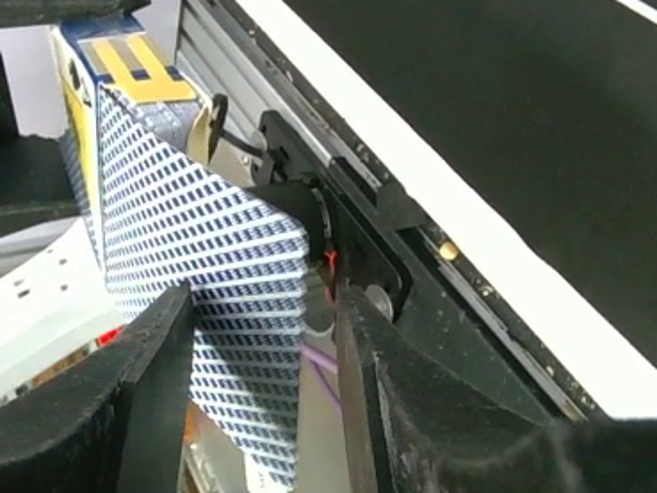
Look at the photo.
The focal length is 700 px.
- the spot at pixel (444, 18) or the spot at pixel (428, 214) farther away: The spot at pixel (428, 214)
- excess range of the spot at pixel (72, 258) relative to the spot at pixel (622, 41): 13.8cm
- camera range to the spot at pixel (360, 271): 48.0cm
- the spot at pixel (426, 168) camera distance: 40.7cm
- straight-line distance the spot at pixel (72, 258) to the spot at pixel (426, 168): 22.1cm
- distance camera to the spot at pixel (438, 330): 42.9cm
